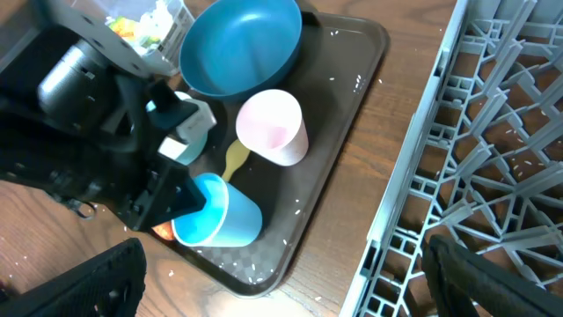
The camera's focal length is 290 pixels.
TCP correction for the shallow black tray at 340,55 = 0.088 meters to the right, 0.033 meters up
the pink cup at 270,124 lateral position vs fingertips = 0.012 meters to the left
remaining stroke from fingertips to the light blue cup at 223,225 = 0.147 meters
forward distance from the gripper tips along the tool axis to the pink cup at 270,124 = 0.269 meters
the light blue cup at 223,225 left-right offset from the gripper axis = 0.053 meters to the left
